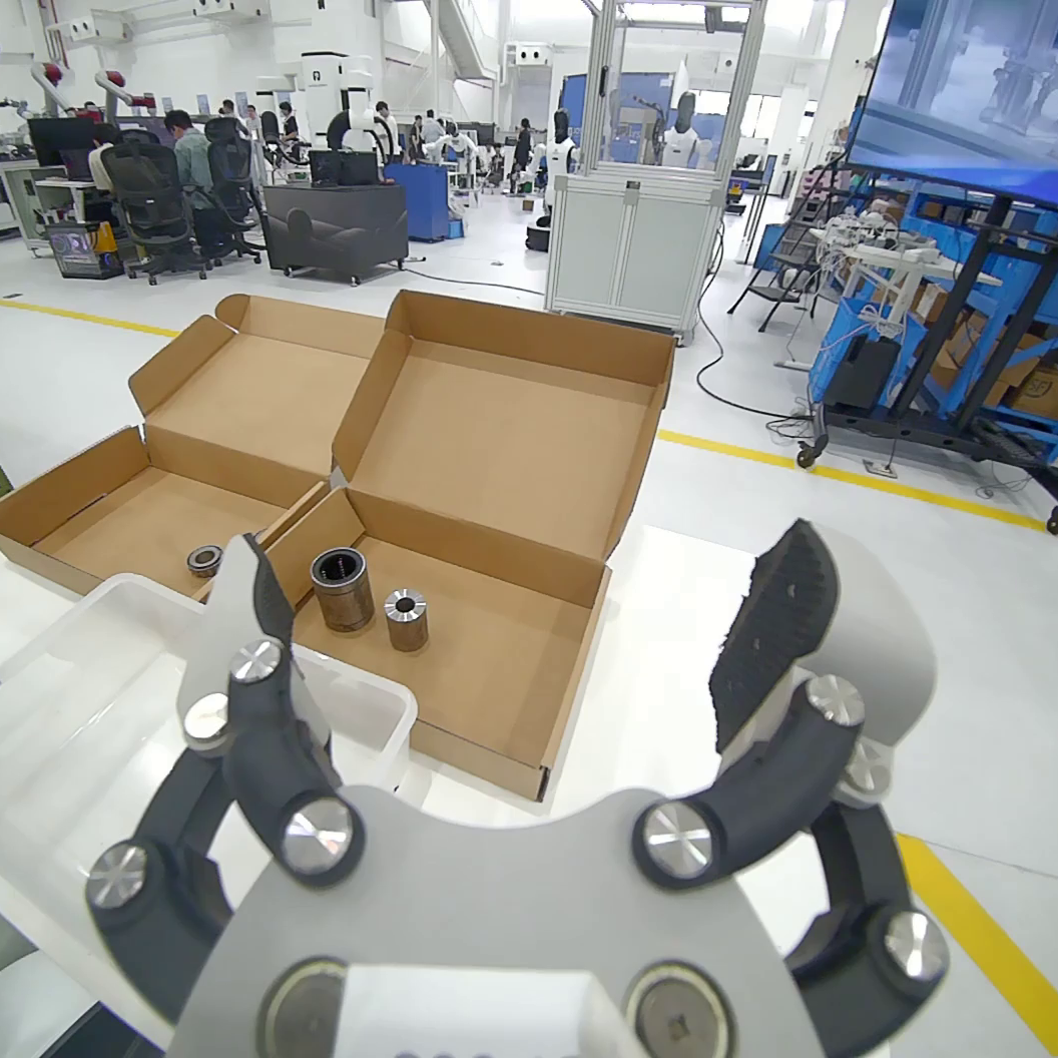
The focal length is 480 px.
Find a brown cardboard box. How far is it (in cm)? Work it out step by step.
Location: (493, 439)
Endpoints: (344, 490), (607, 570)
Apparent size = √((607 - 344)² + (570 - 490)²) = 275 px
Real size ≈ 30.5 cm
Depth = focal length · real size / apparent size = 480 · 30.5 / 275 = 53.2 cm
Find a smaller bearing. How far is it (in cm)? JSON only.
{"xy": [203, 560], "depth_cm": 51.6}
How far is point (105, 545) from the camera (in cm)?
53.6
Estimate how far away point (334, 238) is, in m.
2.624
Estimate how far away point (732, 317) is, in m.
2.622
